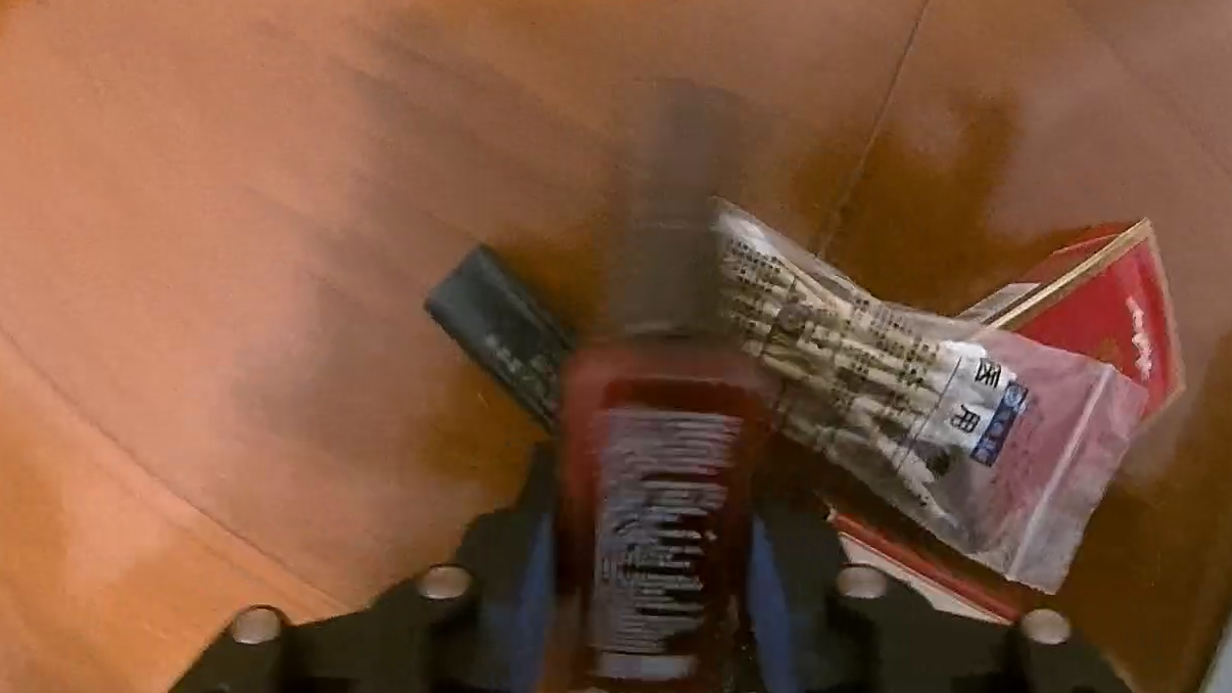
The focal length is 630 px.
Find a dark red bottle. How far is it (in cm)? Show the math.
Position in the image: (667, 409)
Edge pixels: (562, 389), (771, 389)
Size in pixels = 771 − 562 = 209 px
True size ≈ 3.3 cm
Distance = focal length × true size ÷ size in pixels = 630 × 3.3 ÷ 209 = 9.9 cm
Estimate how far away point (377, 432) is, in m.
0.15
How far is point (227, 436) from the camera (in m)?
0.15
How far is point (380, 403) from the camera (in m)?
0.15
